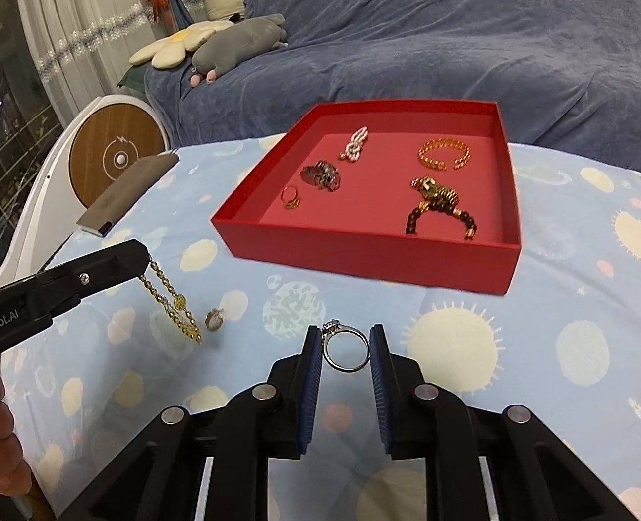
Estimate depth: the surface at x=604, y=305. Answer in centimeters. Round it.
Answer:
The depth is 15 cm.
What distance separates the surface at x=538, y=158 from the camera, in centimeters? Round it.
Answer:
Around 27 cm.
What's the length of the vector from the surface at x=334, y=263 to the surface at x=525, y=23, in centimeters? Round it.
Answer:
~110 cm
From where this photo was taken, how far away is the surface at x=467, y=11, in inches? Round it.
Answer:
Approximately 27 in.
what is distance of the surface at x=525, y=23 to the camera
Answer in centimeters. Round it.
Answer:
61 cm, roughly.
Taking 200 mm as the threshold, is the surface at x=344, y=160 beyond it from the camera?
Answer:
yes
